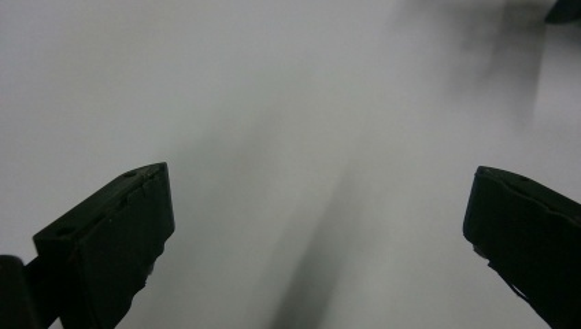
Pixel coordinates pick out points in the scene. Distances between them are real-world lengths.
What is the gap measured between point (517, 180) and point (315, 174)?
0.382 ft

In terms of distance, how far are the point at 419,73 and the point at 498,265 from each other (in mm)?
188

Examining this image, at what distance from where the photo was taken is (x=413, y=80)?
22.7 centimetres

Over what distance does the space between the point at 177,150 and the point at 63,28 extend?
0.456 feet

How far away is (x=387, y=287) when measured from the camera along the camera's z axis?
158mm

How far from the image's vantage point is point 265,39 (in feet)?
0.76

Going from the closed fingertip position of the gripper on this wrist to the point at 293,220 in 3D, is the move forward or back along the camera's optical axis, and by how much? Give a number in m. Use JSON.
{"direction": "forward", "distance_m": 0.056}

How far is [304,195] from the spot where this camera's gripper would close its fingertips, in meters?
0.06

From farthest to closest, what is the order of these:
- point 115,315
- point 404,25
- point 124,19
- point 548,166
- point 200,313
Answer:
point 404,25 → point 124,19 → point 548,166 → point 200,313 → point 115,315

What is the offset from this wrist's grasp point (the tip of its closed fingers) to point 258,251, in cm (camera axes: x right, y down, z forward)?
(-2.7, 3.9, 4.7)

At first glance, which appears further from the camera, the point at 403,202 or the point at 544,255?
the point at 403,202

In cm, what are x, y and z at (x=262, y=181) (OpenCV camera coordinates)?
(-1.7, 1.0, 17.8)

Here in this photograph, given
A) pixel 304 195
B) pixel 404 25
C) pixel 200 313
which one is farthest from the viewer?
pixel 404 25

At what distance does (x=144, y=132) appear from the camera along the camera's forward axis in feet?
0.61

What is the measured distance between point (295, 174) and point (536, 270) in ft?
0.42

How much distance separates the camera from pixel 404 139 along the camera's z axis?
0.20 meters

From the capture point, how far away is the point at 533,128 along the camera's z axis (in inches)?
8.52

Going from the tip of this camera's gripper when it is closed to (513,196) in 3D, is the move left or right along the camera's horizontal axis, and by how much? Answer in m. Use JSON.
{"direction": "right", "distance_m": 0.044}

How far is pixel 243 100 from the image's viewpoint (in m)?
0.20

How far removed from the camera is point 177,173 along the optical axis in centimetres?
17.6

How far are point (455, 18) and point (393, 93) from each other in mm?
116

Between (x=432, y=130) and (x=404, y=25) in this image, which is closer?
(x=432, y=130)

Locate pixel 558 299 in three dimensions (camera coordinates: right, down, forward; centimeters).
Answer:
(5.7, 2.9, 6.3)

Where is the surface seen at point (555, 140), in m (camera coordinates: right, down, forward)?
(0.191, -0.018, 0.213)

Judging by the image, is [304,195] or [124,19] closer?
[304,195]

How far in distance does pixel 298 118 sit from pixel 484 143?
0.431 feet

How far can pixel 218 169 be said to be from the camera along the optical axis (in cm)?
17.9
